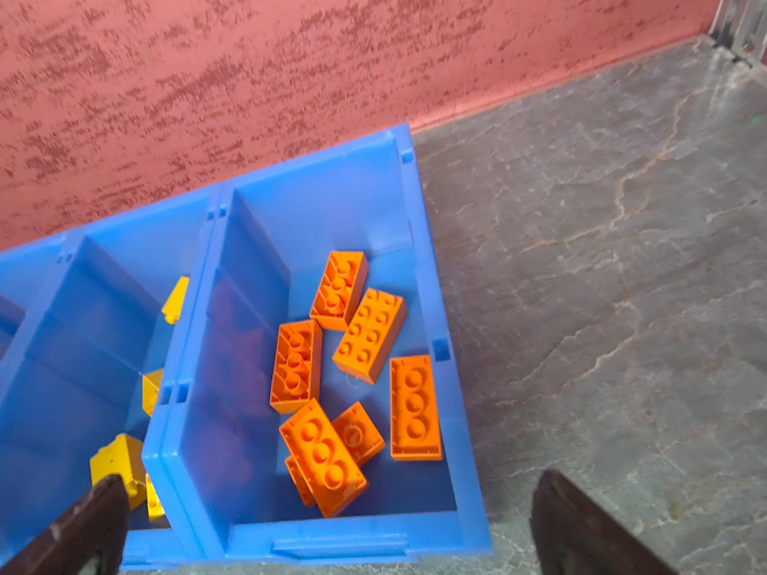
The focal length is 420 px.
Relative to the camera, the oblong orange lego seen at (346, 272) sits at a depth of 36 cm.
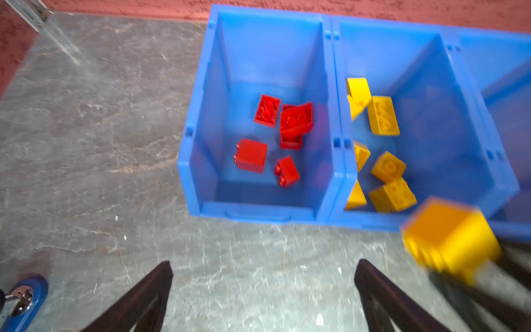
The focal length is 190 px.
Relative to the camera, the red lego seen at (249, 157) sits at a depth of 25 cm.
